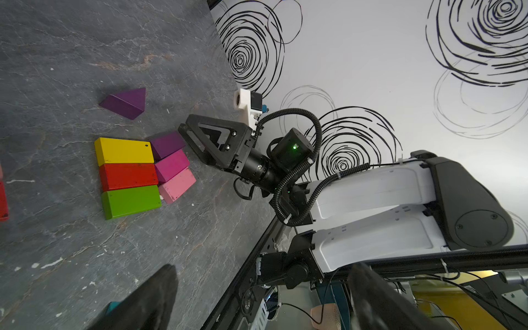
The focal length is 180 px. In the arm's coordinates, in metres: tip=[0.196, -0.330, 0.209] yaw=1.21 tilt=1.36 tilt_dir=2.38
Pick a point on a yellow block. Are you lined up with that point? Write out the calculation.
Yellow block: at (114, 150)
Going straight down, the gripper lands at: (76, 293)
Gap right in the image ≈ -0.036 m (measured in the arm's xy plane; from this camera angle, the point appears right of the landing spot)
Gap up in the image ≈ 0.135 m
Image right, in the arm's axes = (cos(yaw), sin(yaw)) = (cos(1.21), sin(1.21)) = (0.353, 0.936)
Image up, in the arm's axes = (-sin(yaw), cos(yaw)) = (-0.936, 0.353)
Move = gap right × image right + gap up × image up = -0.036 × (0.353, 0.936) + 0.135 × (-0.936, 0.353) = (-0.139, 0.014) m
New position = tip + move = (0.196, -0.330) + (-0.139, 0.014) = (0.057, -0.316) m
Distance to move = √((-0.139)² + 0.014²) = 0.140 m
Lined up (within 0.02 m)? 0.140 ≥ 0.02, so no
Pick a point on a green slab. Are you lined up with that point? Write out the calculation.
Green slab: at (123, 202)
Going straight down, the gripper lands at: (76, 293)
Gap right in the image ≈ -0.002 m
Gap up in the image ≈ 0.085 m
Image right, in the arm's axes = (cos(yaw), sin(yaw)) = (cos(1.21), sin(1.21)) = (0.353, 0.936)
Image up, in the arm's axes = (-sin(yaw), cos(yaw)) = (-0.936, 0.353)
Move = gap right × image right + gap up × image up = -0.002 × (0.353, 0.936) + 0.085 × (-0.936, 0.353) = (-0.080, 0.028) m
New position = tip + move = (0.196, -0.330) + (-0.080, 0.028) = (0.116, -0.302) m
Distance to move = √((-0.080)² + 0.028²) = 0.085 m
Lined up (within 0.02 m)? 0.085 ≥ 0.02, so no
